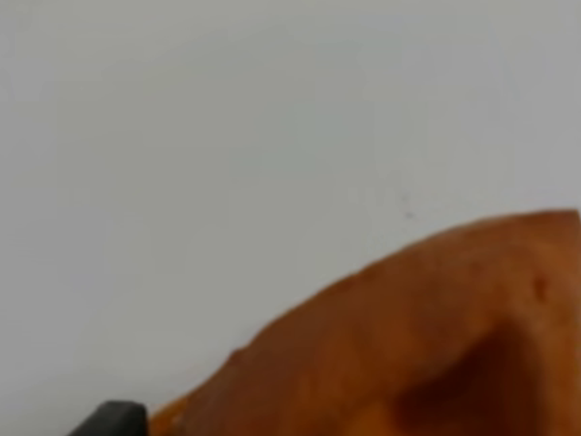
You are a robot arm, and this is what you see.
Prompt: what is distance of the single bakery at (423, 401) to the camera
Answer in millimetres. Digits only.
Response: 76

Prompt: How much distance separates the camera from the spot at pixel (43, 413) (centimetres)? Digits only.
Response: 24.0

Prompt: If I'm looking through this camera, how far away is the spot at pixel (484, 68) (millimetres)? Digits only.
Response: 299

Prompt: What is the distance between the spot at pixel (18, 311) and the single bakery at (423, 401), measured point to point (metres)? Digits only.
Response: 0.203

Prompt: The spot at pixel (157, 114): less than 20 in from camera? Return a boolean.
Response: true

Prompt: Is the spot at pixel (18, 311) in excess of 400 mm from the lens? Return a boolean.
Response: false

